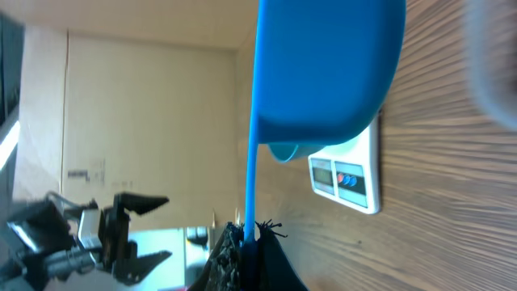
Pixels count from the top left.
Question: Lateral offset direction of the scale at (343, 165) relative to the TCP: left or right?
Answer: right

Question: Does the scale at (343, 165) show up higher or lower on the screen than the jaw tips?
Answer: higher

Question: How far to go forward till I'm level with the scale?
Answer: 246 millimetres

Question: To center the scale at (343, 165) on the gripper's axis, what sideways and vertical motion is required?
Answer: right 119 millimetres, down 105 millimetres

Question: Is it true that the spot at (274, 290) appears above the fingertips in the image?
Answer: no

